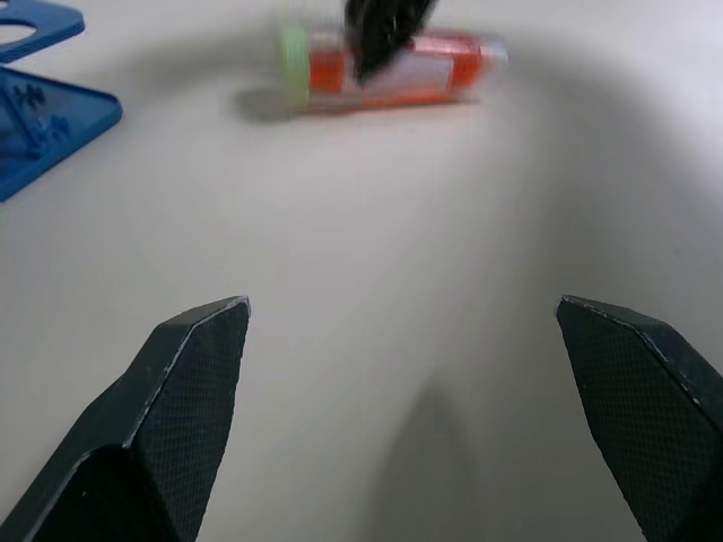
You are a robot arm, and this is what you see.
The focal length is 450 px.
<question>What is the depth value of the spot at (351,311)? I need it in mm. Number only.</question>
<answer>139</answer>
<question>Tell me the distance between the spot at (364,296) and the red tube near (419,70). I need it in mm. Number only.</question>
<answer>138</answer>
<question>At what distance from the camera does the red tube near (419,70) appear? I need it in mm. Number only.</question>
<answer>224</answer>
